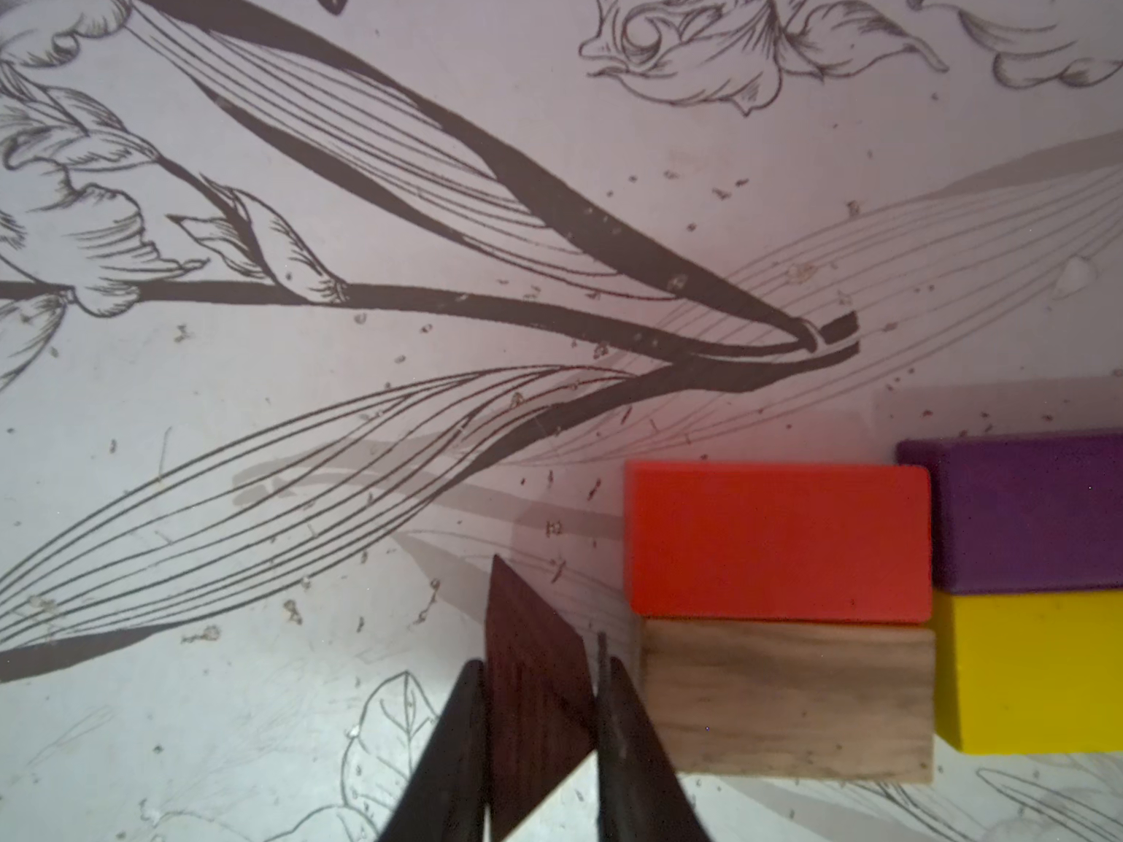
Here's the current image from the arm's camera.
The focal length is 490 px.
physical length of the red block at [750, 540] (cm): 6.2
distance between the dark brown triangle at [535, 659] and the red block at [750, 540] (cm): 4.9
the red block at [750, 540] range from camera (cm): 10.1
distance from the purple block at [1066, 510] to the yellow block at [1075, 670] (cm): 3.0
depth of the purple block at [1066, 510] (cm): 10.0
